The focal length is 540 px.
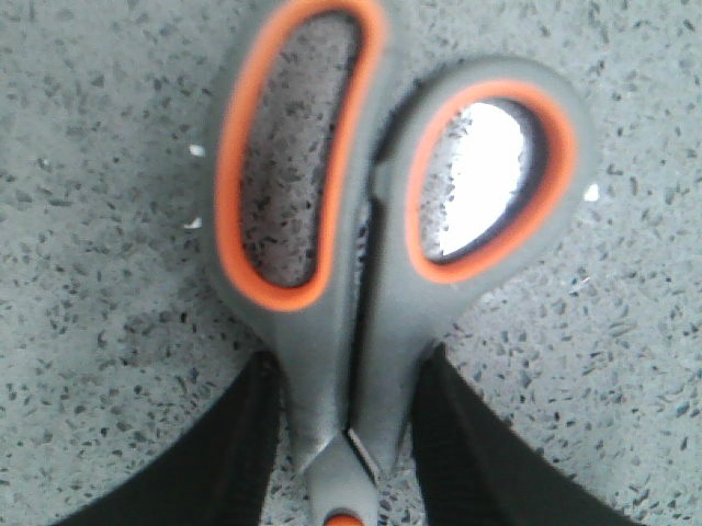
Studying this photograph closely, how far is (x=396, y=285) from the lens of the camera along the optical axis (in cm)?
11.5

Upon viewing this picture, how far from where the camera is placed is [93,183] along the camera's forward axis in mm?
120

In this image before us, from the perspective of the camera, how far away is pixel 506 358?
4.95 inches

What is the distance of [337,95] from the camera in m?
0.117

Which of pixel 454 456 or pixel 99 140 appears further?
pixel 99 140

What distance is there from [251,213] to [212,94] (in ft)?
0.088

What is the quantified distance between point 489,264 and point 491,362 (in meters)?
0.024

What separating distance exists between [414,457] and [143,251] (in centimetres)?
7.6

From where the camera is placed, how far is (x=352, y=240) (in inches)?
4.68

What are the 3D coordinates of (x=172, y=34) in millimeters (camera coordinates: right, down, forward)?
(-38, -44, 116)

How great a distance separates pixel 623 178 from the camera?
12.0 cm

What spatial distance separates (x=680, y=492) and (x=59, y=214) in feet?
0.520

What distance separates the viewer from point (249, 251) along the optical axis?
0.122 meters

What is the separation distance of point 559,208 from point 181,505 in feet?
0.307

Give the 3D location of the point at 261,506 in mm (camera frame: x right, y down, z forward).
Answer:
(-16, 48, 98)

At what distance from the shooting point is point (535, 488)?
0.227 ft

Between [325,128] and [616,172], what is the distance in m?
0.065

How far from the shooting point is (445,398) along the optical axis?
0.094 m

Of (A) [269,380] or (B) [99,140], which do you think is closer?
(A) [269,380]

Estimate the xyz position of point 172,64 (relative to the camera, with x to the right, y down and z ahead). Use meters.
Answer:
(-0.038, -0.038, 0.117)
